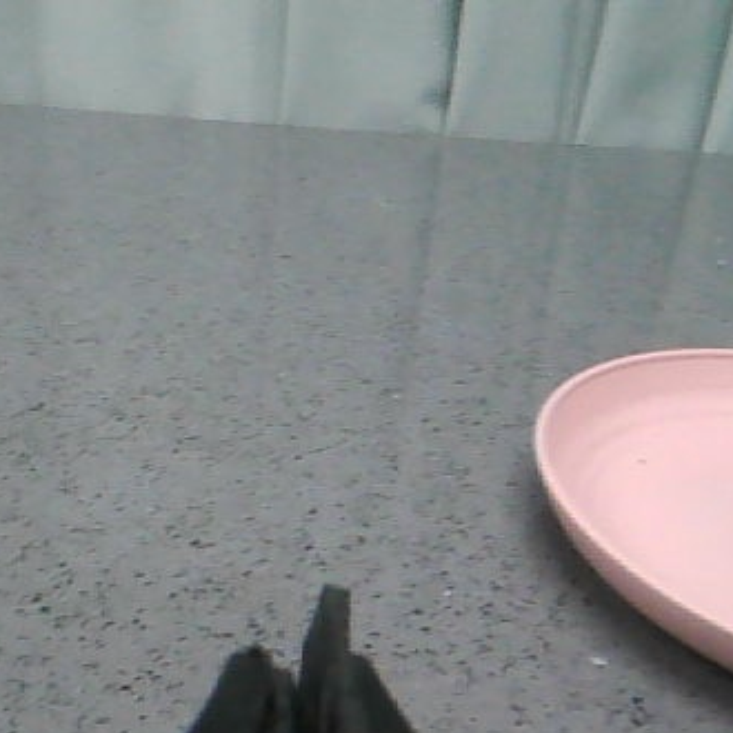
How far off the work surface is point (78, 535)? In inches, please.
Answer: 0.0 in.
